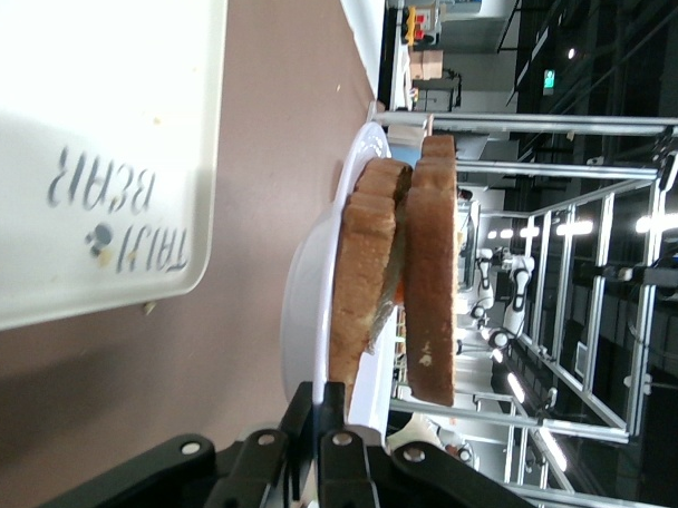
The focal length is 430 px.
The image puts the spot at pixel (228, 463) at a depth of 11 cm.
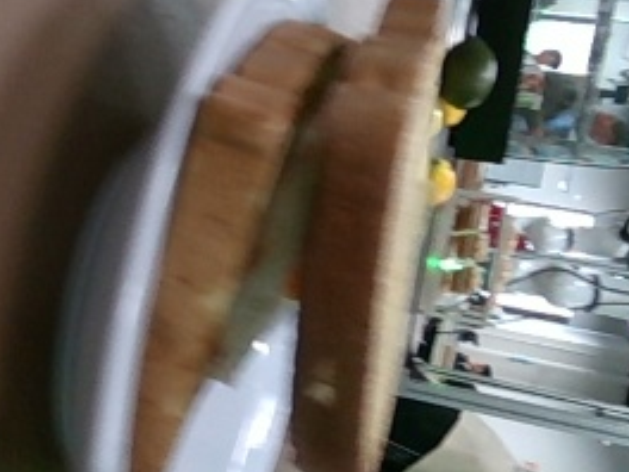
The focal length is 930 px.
The image puts the spot at pixel (260, 67) at a depth of 23 cm.
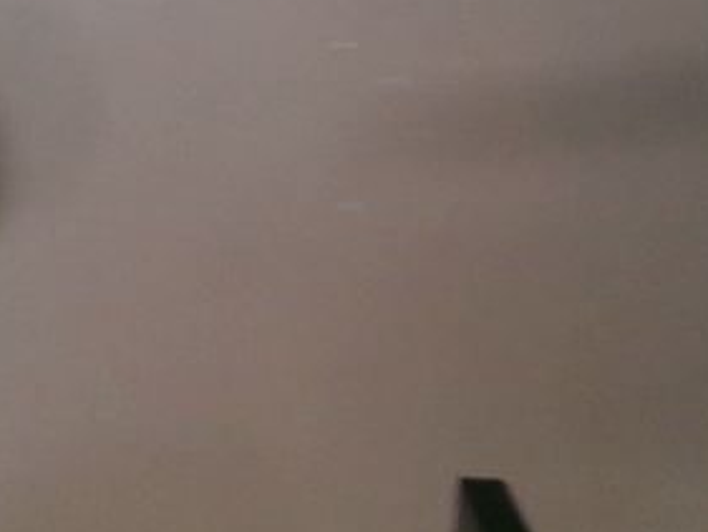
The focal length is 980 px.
The image puts the spot at pixel (532, 235) at a depth of 52 cm.
